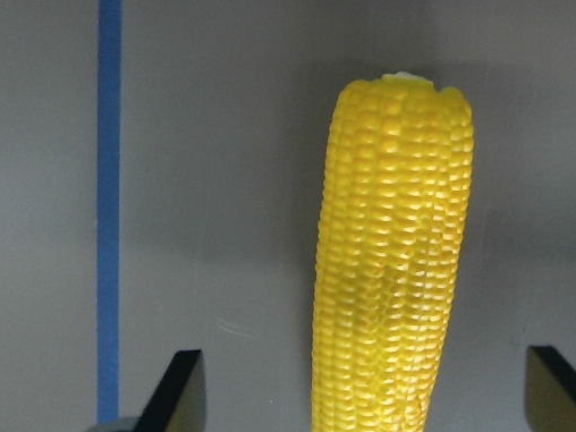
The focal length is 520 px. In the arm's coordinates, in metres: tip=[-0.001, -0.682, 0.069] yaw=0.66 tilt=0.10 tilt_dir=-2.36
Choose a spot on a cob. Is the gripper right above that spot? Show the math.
Cob: pixel (390, 261)
Going straight down, the gripper lands at: (360, 339)
Error right in the image ≈ 0.009 m
Error up in the image ≈ 0.027 m
Image right, in the arm's axes = (cos(yaw), sin(yaw)) = (cos(0.66), sin(0.66)) = (0.790, 0.613)
Image up, in the arm's axes = (-sin(yaw), cos(yaw)) = (-0.613, 0.790)
Move = error right × image right + error up × image up = 0.009 × (0.790, 0.613) + 0.027 × (-0.613, 0.790) = (-0.009, 0.027) m
Target = tip + move = (-0.001, -0.682) + (-0.009, 0.027) = (-0.010, -0.655) m
Distance to move = √((-0.009)² + 0.027²) = 0.028 m
Lined up (within 0.02 m)? 0.028 ≥ 0.02, so no
